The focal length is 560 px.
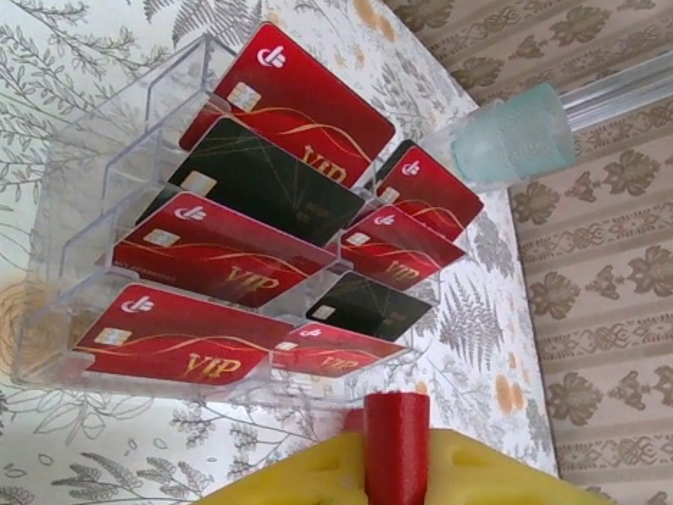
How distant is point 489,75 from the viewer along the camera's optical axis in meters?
0.728

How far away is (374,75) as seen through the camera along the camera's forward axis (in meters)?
0.521

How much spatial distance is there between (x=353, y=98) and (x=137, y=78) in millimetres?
125

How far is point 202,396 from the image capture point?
27.1 cm

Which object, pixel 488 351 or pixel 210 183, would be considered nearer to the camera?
pixel 210 183

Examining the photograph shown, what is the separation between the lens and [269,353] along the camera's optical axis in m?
0.267

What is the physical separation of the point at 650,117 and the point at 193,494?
2.440 ft

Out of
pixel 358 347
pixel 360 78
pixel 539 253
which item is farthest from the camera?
pixel 539 253

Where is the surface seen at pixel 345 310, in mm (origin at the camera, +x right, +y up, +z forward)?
(5, -30, 292)

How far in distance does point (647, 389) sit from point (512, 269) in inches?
8.54

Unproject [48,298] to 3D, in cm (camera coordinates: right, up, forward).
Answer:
(-11.2, -1.8, 22.7)

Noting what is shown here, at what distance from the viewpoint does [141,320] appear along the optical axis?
21.4cm

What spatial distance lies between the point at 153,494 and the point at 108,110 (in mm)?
174

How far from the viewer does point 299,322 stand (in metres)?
0.262

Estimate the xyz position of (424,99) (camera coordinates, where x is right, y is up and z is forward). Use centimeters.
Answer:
(9.7, 16.6, 60.6)

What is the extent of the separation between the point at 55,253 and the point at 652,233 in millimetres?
691

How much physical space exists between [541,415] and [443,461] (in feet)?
2.084

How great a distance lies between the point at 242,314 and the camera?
0.783ft

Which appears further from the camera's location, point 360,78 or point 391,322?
point 360,78

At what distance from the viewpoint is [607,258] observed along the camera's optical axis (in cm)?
71.7

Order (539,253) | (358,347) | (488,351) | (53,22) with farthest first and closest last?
(539,253) > (488,351) > (358,347) > (53,22)

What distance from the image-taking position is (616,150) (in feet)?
2.450

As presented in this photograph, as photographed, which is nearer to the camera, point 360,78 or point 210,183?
point 210,183
